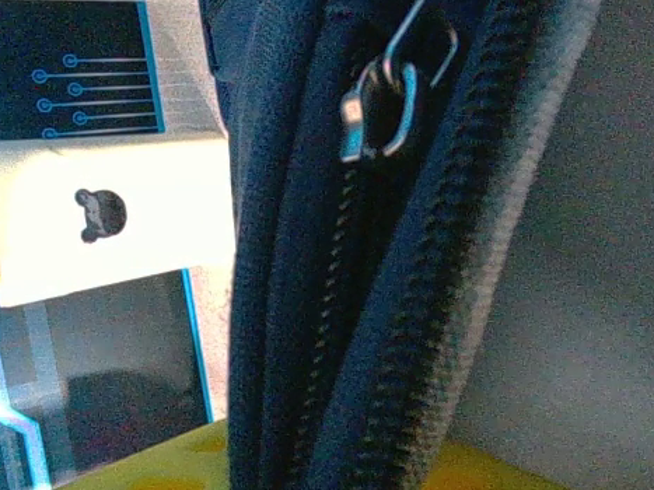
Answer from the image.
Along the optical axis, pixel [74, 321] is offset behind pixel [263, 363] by 59 cm.
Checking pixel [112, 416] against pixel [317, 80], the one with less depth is pixel [317, 80].
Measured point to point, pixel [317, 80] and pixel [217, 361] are 60 cm apart.
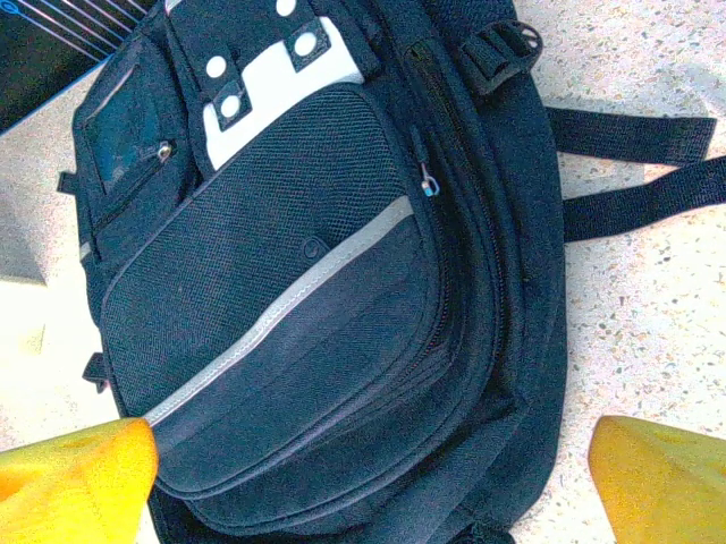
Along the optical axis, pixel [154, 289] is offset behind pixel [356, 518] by 6 cm.
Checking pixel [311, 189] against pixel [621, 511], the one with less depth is pixel [621, 511].
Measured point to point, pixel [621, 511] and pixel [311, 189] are 17 cm apart.
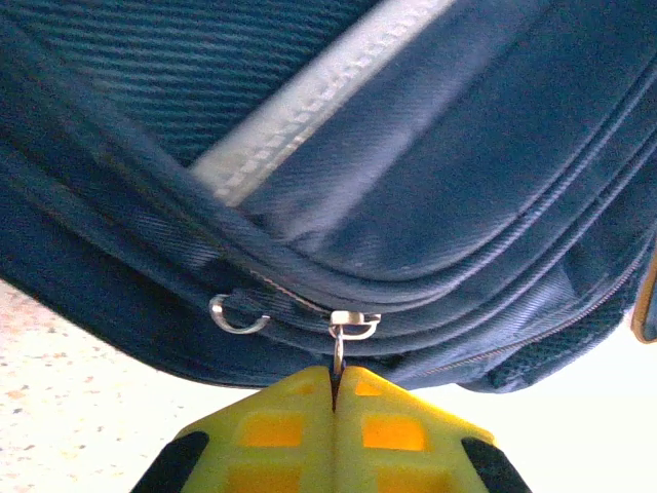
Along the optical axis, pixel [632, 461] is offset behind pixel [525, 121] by 15 cm.
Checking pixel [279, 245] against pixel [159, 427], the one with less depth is pixel [279, 245].
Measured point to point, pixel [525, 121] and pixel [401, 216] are 5 cm apart.
